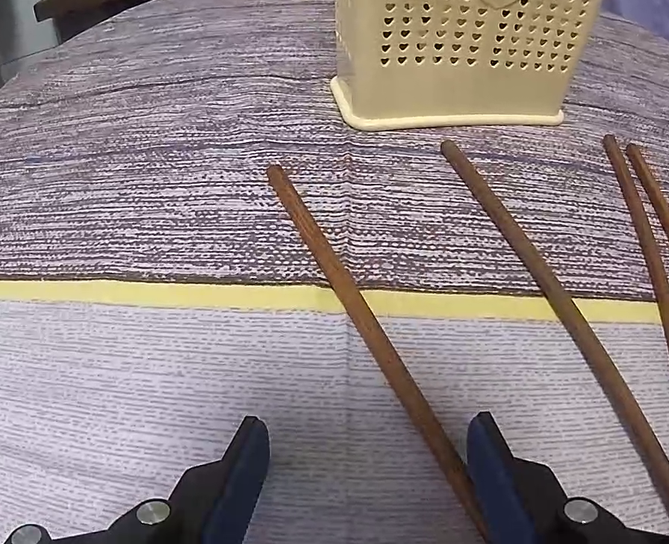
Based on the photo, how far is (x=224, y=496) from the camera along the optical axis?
0.276 ft

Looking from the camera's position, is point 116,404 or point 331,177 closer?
point 116,404

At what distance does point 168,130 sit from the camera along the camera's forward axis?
0.233 metres

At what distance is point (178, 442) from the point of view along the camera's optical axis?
0.125 metres

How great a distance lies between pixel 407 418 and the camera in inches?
5.11

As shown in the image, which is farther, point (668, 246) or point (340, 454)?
point (668, 246)

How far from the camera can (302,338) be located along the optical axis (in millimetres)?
148

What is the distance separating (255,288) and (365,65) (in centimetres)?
11.9

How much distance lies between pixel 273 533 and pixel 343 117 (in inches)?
7.72

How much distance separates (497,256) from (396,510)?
10.4cm

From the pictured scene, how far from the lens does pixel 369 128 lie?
0.740 feet

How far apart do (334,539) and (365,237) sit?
11.1cm

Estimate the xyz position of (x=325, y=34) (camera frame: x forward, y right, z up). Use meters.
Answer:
(0.319, -0.009, 0.183)

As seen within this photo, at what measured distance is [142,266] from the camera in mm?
170

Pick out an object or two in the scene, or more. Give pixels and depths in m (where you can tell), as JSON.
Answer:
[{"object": "cream perforated utensil holder", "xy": [473, 0], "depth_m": 0.176}, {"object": "yellow band", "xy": [69, 288]}]

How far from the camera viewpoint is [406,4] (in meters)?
0.180

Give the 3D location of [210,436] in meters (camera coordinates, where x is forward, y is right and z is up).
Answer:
(0.126, -0.038, -0.048)

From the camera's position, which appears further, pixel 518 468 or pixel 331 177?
pixel 331 177
